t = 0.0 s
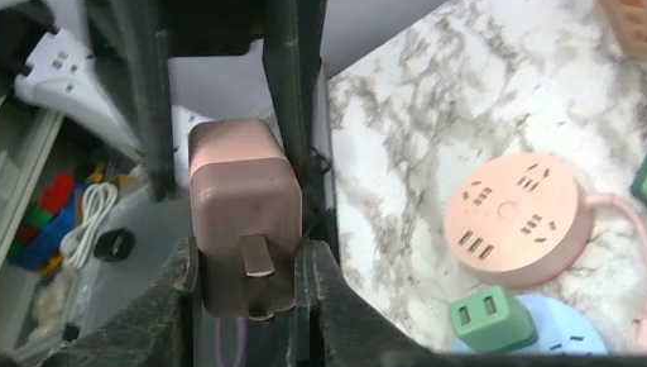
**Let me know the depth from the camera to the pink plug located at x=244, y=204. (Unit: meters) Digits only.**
0.128

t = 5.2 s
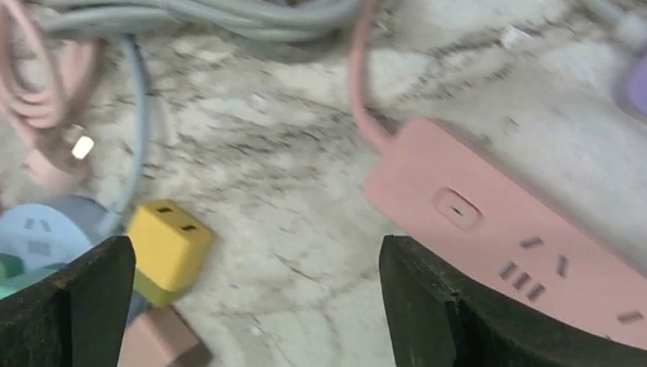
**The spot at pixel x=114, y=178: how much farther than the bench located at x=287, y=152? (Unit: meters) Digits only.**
0.043

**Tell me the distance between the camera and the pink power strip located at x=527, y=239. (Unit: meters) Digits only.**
0.216

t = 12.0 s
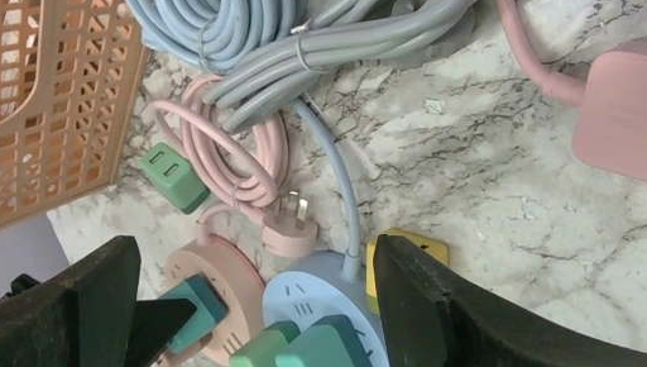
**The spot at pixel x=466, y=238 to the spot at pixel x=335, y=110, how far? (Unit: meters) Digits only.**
0.101

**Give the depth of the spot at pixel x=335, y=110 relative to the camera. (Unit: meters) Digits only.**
0.318

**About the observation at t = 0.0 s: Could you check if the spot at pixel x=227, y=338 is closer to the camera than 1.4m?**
Yes

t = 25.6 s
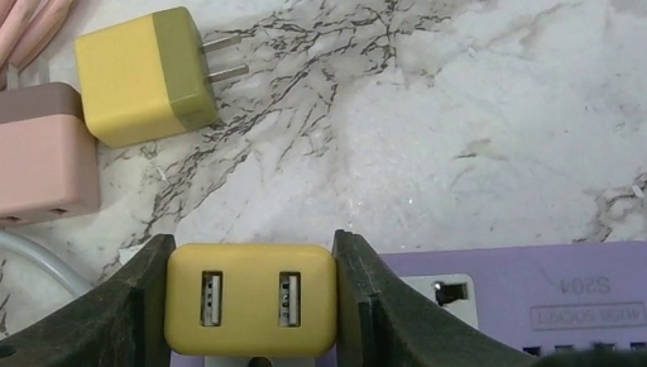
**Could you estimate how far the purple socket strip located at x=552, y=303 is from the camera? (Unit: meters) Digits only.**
0.171

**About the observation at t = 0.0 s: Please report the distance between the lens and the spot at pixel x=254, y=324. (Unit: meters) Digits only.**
0.595

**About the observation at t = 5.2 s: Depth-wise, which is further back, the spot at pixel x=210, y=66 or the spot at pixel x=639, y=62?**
spot at pixel x=210, y=66

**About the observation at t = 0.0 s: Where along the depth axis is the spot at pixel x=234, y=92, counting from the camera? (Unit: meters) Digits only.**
0.845

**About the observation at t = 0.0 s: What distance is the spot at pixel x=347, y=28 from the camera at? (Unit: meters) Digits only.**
0.766

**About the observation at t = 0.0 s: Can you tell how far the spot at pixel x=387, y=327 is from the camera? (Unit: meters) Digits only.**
0.087

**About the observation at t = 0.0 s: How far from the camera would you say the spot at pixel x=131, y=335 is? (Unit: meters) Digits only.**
0.079

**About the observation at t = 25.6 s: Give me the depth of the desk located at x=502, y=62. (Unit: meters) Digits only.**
0.220

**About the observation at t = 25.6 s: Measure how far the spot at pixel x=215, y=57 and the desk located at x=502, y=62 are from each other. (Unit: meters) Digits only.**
0.114

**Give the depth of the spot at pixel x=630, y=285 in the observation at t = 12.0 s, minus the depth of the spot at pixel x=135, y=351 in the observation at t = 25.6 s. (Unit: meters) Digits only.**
0.152

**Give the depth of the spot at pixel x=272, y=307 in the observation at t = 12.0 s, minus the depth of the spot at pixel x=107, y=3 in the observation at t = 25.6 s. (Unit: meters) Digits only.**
0.154

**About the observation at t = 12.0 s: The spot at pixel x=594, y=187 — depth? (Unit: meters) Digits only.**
0.242

